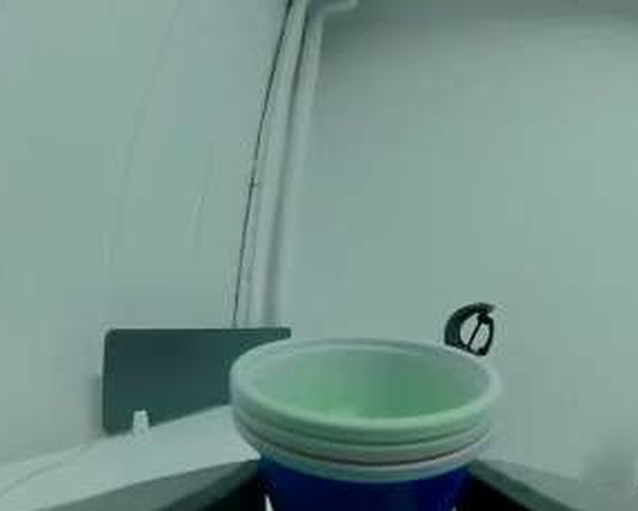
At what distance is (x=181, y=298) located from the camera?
102.1 centimetres

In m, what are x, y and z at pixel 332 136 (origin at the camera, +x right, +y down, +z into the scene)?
(0.059, -0.599, 1.672)

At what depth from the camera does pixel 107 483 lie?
470 millimetres

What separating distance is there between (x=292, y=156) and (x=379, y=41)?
2.845ft

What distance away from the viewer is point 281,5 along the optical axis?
149.6 cm

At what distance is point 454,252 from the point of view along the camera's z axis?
4.550 ft

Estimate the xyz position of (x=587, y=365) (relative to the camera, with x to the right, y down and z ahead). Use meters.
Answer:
(1.132, 0.444, 1.102)

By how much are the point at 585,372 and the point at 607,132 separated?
1136 millimetres

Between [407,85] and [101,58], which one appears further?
[407,85]

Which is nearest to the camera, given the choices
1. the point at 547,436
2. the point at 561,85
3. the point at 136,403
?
the point at 136,403

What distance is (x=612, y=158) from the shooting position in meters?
1.205

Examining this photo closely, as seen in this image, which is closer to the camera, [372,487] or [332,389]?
[372,487]

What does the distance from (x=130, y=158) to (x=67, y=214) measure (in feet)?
0.763

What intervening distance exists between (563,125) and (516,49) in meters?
0.498

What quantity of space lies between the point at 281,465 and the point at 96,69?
3.249ft

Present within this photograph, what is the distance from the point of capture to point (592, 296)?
3.772ft

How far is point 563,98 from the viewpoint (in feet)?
4.365

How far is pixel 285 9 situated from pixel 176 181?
1.153 meters

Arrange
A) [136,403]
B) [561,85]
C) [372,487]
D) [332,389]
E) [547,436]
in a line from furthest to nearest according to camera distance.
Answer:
[561,85], [547,436], [136,403], [332,389], [372,487]

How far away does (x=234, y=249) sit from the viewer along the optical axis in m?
1.272

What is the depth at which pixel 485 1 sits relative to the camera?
1.579m

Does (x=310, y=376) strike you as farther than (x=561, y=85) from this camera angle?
No

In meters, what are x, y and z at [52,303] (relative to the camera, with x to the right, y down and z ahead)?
(-0.590, 0.088, 0.651)
